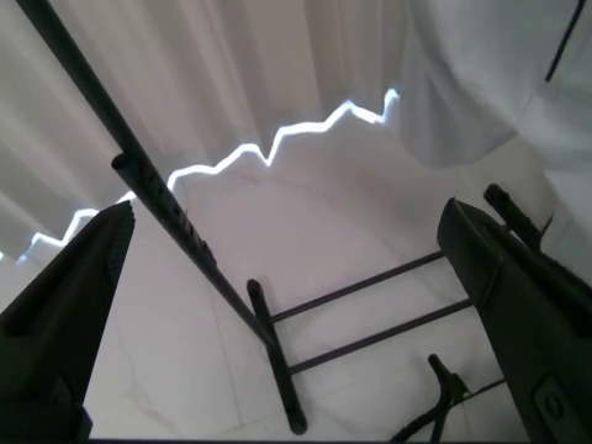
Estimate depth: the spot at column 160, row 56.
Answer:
41.2 inches
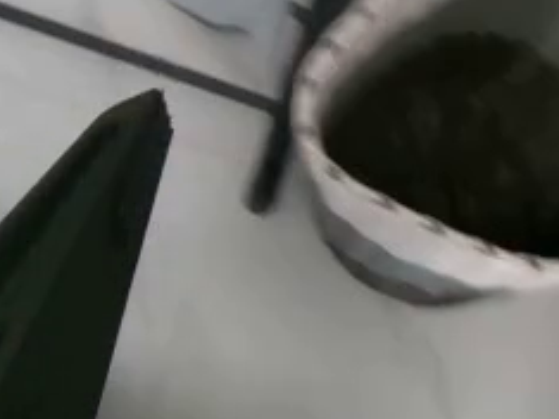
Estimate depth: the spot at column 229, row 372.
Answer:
37.6 inches
